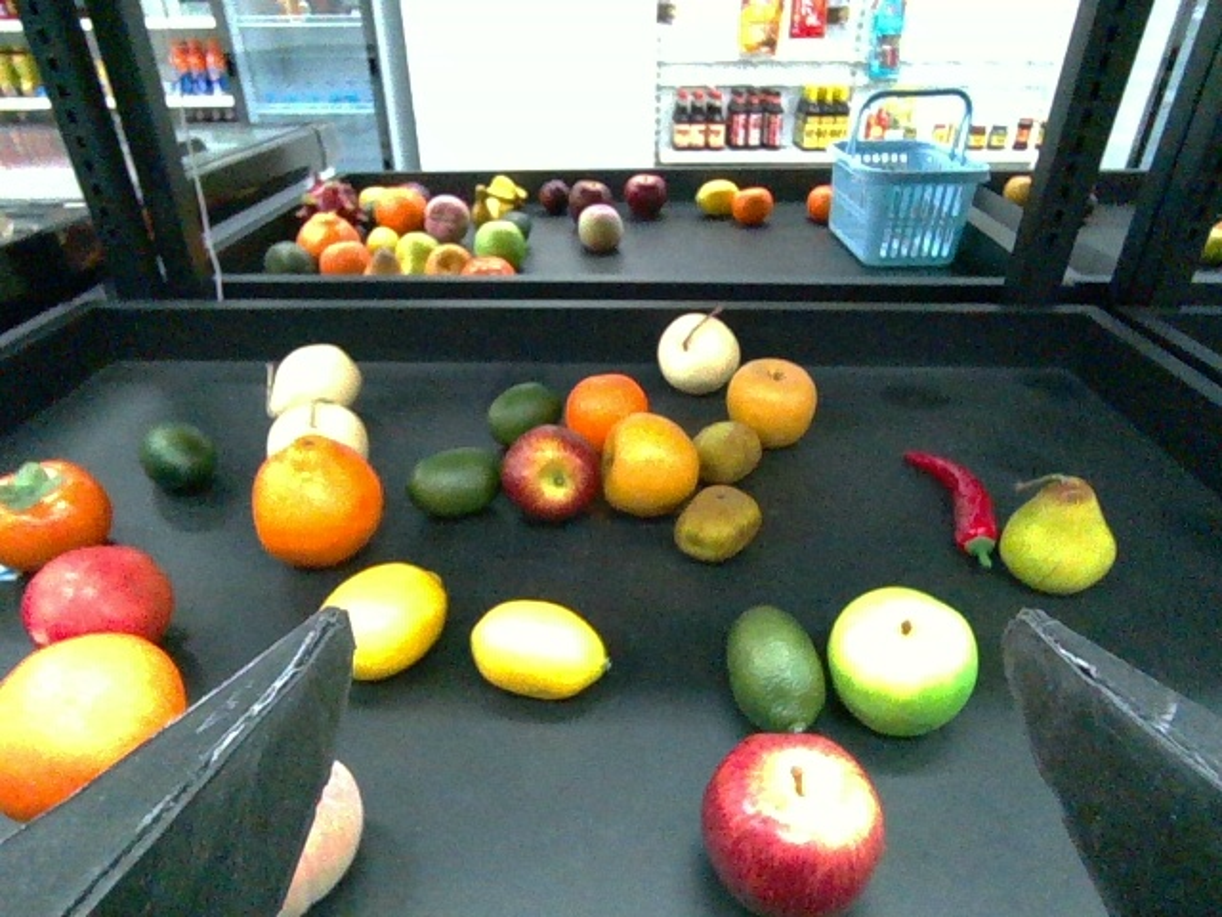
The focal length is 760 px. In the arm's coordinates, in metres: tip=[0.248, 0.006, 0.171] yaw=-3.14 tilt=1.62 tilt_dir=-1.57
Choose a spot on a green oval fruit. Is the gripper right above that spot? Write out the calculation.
Green oval fruit: pixel (774, 665)
Where the gripper would land: below the image
Offset right in the image ≈ 0.080 m
Offset up in the image ≈ 0.269 m
Image right, in the arm's axes = (cos(yaw), sin(yaw)) = (cos(-3.14), sin(-3.14)) = (-1.000, -0.002)
Image up, in the arm's axes = (-sin(yaw), cos(yaw)) = (0.002, -1.000)
Move = offset right × image right + offset up × image up = 0.080 × (-1.000, -0.002) + 0.269 × (0.002, -1.000) = (-0.079, -0.269) m
New position = tip + move = (0.248, 0.006) + (-0.079, -0.269) = (0.169, -0.263) m
Length of the move = √((-0.079)² + (-0.269)²) = 0.280 m
Lined up (within 0.02 m)? 0.280 ≥ 0.02, so no
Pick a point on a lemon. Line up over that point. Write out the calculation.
Lemon: pixel (539, 648)
Where the gripper would land: below the image
Offset right in the image ≈ -0.062 m
Offset up in the image ≈ 0.287 m
Image right, in the arm's axes = (cos(yaw), sin(yaw)) = (cos(-3.14), sin(-3.14)) = (-1.000, -0.002)
Image up, in the arm's axes = (-sin(yaw), cos(yaw)) = (0.002, -1.000)
Move = offset right × image right + offset up × image up = -0.062 × (-1.000, -0.002) + 0.287 × (0.002, -1.000) = (0.063, -0.287) m
New position = tip + move = (0.248, 0.006) + (0.063, -0.287) = (0.311, -0.281) m
Length of the move = √(0.063² + (-0.287)²) = 0.294 m
Lined up already (within 0.02 m)? 0.294 ≥ 0.02, so no
